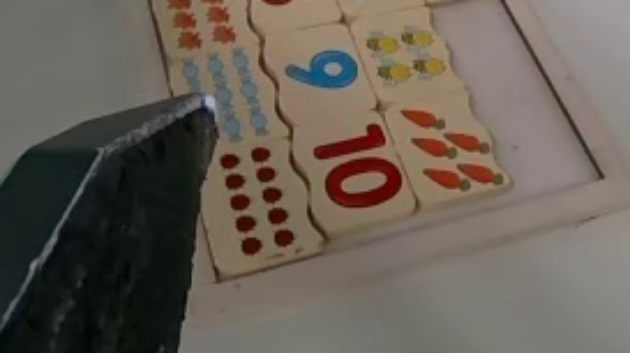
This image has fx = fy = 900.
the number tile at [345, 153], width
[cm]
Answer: approximately 2.5 cm
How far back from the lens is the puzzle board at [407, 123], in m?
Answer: approximately 0.264 m
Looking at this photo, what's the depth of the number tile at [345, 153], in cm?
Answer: approximately 25.4 cm
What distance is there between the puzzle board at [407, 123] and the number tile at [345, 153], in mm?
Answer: approximately 22 mm
